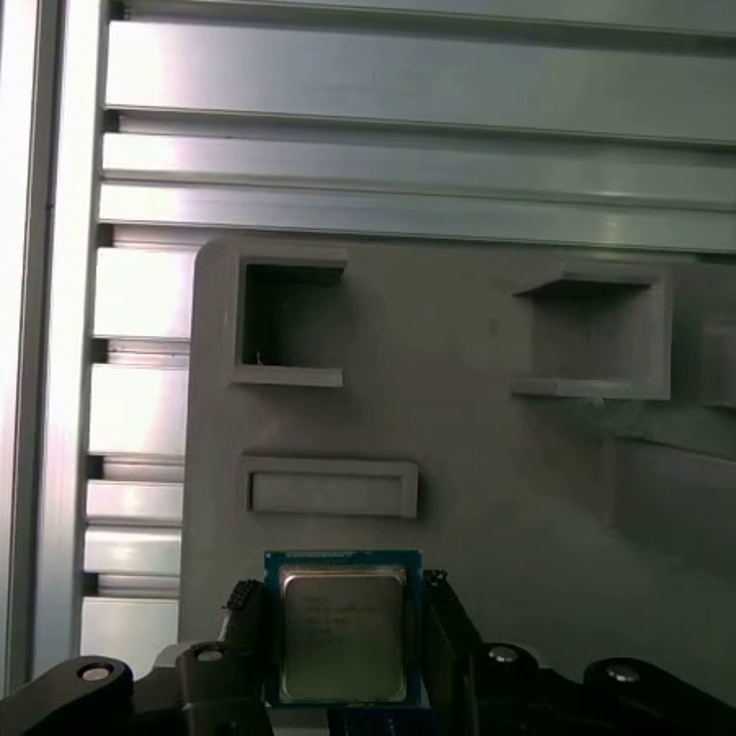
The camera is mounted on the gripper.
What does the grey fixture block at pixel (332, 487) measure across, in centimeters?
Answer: 1.8 cm
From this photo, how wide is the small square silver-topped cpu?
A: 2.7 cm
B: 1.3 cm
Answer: A: 2.7 cm
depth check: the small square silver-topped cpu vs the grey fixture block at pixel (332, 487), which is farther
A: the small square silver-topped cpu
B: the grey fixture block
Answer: B: the grey fixture block
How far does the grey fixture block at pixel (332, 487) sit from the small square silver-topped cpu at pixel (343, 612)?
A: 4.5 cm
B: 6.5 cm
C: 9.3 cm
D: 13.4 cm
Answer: B: 6.5 cm
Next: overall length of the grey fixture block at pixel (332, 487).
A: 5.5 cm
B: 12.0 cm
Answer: A: 5.5 cm
